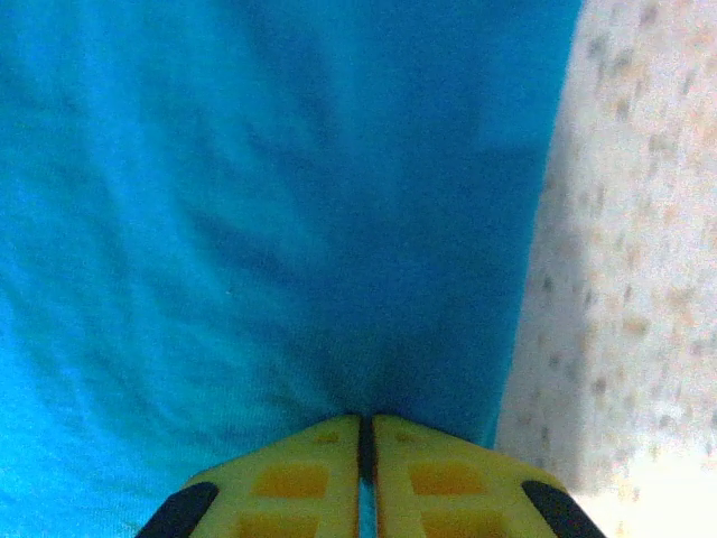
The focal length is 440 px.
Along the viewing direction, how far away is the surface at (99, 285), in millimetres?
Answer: The camera is 101 mm from the surface at (99, 285).
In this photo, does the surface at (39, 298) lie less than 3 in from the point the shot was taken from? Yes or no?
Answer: No
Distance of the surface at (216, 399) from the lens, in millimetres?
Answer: 99 mm or so.
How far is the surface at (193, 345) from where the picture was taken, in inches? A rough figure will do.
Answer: Somewhere near 4 in.
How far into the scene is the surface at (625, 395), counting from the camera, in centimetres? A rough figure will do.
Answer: About 8 cm from the camera.
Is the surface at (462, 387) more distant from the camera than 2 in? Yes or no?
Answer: Yes
